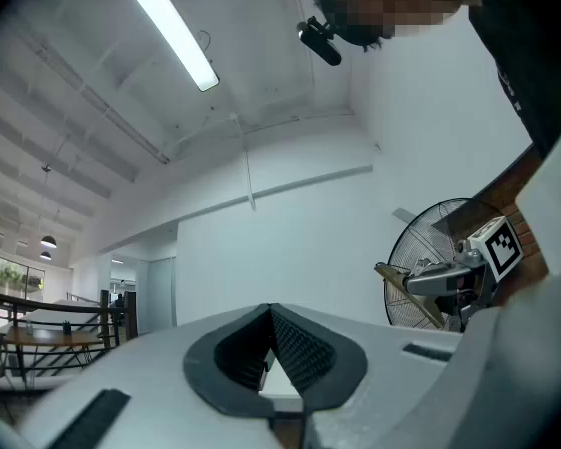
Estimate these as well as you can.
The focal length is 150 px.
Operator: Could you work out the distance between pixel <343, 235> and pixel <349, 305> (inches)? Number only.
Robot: 22.4
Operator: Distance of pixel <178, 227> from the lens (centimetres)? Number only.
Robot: 168.0
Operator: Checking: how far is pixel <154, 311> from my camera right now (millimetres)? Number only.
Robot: 3417
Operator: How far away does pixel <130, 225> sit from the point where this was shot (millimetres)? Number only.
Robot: 1921
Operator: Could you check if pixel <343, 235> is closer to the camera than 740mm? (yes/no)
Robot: No.
